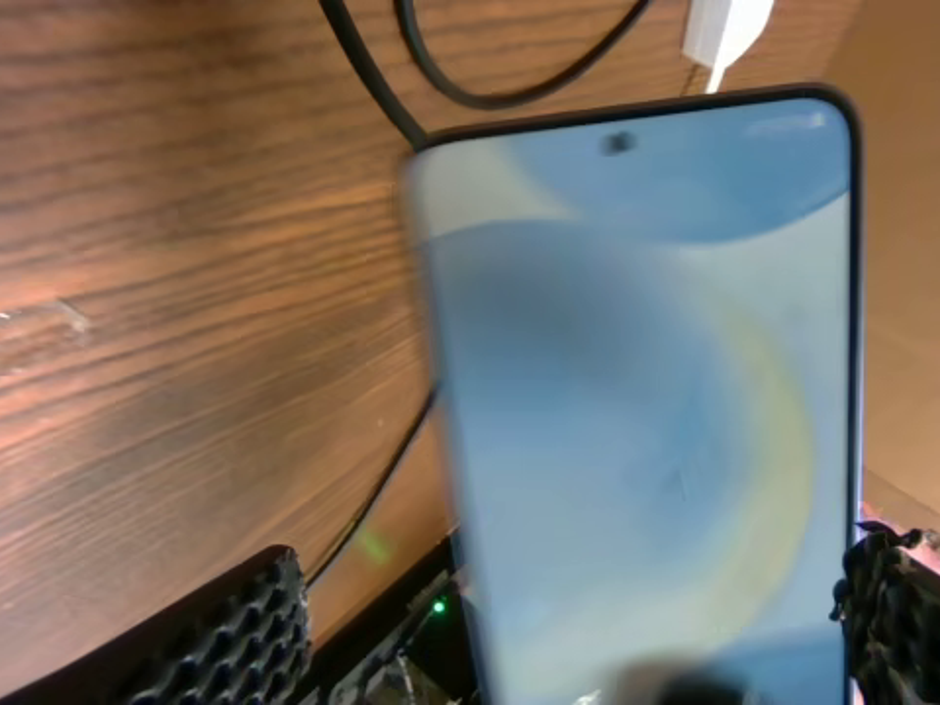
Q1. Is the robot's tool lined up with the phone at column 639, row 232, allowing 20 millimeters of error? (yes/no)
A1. no

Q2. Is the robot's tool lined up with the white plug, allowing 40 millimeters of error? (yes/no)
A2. no

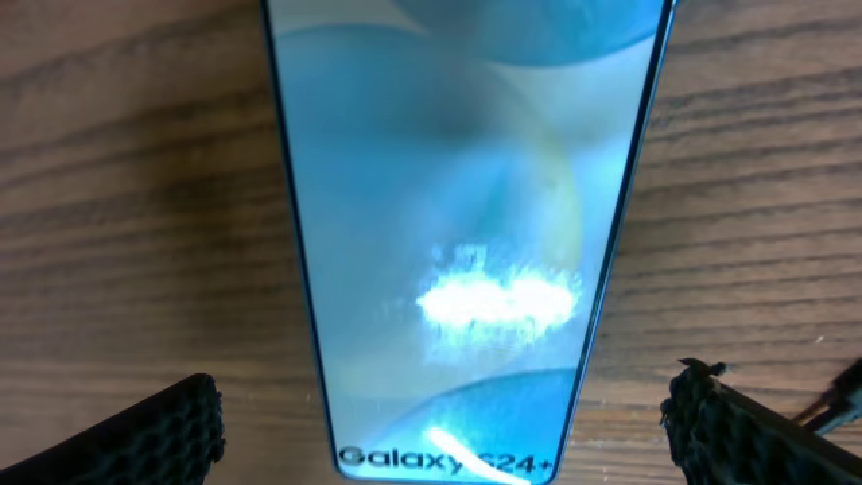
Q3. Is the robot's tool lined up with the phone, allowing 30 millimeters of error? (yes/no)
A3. no

